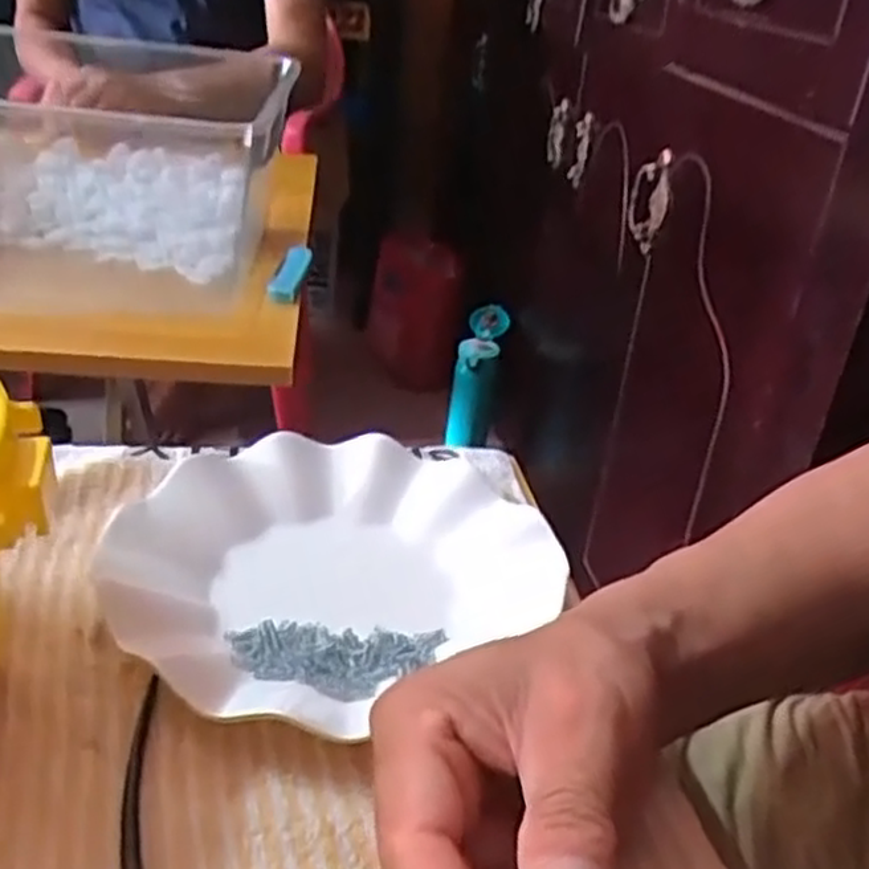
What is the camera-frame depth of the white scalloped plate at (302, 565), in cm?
39.5
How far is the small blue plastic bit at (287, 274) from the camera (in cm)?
71.4
